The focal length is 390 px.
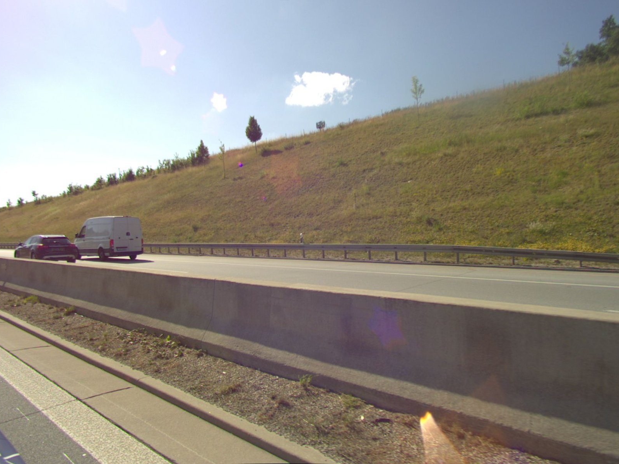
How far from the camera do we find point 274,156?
55.8 metres

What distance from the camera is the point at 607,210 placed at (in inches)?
667

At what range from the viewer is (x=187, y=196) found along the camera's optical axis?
4988 centimetres

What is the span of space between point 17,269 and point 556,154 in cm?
2744

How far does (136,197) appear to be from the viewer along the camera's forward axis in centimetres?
6104

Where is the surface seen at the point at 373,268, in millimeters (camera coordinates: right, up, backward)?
(2380, -1340, -14787)

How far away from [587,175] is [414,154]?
14.5 m

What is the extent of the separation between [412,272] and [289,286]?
4.88 metres

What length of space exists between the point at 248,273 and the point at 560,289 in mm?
8800

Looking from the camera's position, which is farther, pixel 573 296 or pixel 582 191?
pixel 582 191

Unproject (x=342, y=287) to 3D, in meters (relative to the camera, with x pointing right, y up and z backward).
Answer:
(0.80, -1.33, -9.65)

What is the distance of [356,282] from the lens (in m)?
10.3

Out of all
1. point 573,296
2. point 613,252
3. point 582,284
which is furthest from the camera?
point 613,252

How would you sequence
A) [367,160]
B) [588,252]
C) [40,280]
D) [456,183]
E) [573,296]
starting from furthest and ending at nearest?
[367,160]
[456,183]
[588,252]
[40,280]
[573,296]

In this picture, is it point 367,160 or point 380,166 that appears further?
point 367,160

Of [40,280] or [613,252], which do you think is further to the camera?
[613,252]

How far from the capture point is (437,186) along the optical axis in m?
25.0

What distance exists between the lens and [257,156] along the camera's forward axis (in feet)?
199

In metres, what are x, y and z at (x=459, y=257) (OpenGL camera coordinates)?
(6.39, -1.05, -16.90)

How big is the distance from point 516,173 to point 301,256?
13.4m

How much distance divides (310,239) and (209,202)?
71.9 feet

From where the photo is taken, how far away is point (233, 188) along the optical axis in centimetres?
4477

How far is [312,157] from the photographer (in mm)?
46664
